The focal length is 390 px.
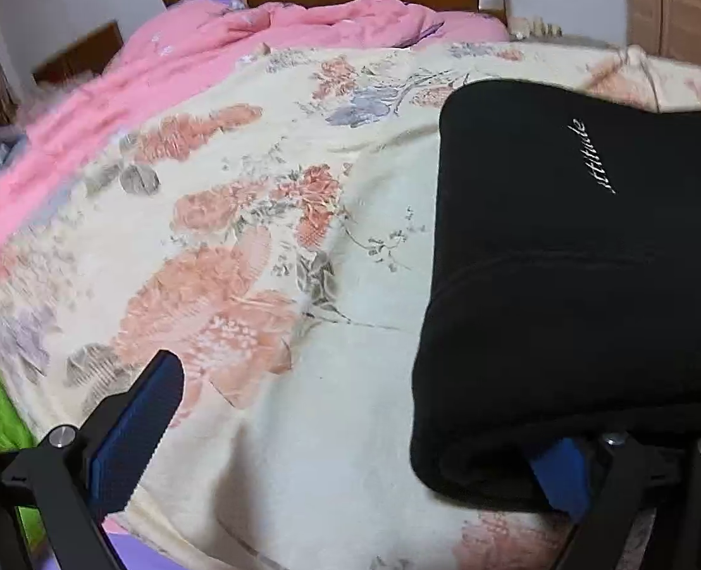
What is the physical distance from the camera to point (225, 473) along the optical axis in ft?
0.425

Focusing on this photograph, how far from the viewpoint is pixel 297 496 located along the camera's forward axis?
0.402 ft

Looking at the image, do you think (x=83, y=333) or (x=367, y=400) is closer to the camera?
(x=367, y=400)

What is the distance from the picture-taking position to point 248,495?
12.4cm

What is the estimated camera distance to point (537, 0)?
1.253m

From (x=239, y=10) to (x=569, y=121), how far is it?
1670 mm

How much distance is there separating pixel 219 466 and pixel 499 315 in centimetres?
11.4

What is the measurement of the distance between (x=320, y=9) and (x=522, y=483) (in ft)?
4.999

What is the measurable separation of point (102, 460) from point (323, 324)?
0.371 ft

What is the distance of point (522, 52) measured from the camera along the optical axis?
40.0 centimetres

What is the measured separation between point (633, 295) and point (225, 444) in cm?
14.3

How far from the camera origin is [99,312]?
0.616 feet

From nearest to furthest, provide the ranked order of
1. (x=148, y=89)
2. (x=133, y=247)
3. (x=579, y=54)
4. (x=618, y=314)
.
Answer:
(x=618, y=314) → (x=133, y=247) → (x=579, y=54) → (x=148, y=89)

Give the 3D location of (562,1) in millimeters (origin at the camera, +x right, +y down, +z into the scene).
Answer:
(975, -1233, 1209)

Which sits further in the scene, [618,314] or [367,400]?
[367,400]

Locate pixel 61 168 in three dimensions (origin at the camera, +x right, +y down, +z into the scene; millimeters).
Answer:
(-507, -191, 524)

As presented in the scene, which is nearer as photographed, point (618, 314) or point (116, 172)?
point (618, 314)

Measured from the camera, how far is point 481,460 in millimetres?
86

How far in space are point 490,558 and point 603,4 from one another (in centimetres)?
200.7

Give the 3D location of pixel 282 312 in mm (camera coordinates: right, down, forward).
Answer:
(-31, 13, 174)

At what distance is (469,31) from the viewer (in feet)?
3.299

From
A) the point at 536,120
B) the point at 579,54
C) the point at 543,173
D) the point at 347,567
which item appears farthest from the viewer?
the point at 579,54

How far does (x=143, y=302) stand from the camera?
19.1cm
